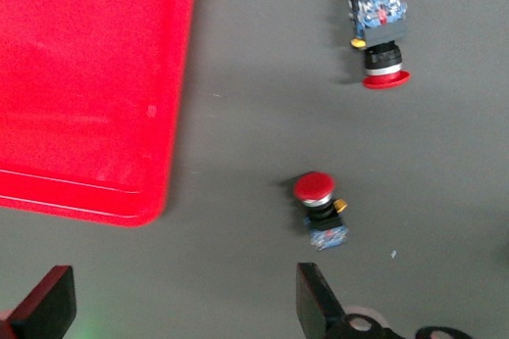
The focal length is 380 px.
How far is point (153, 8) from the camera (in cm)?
32.3
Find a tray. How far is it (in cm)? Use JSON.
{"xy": [43, 19], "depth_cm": 33.0}
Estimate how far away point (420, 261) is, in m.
0.429
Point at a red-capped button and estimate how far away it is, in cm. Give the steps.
Location: (316, 185)
Endpoints: (294, 186), (333, 186)
Size in pixels = 333 - 294 = 39 px
Physical size ≈ 3.7 cm
Distance from the camera = focal length · physical size / size in pixels = 380 · 3.7 / 39 = 36.1 cm
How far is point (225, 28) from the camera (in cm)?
32.8
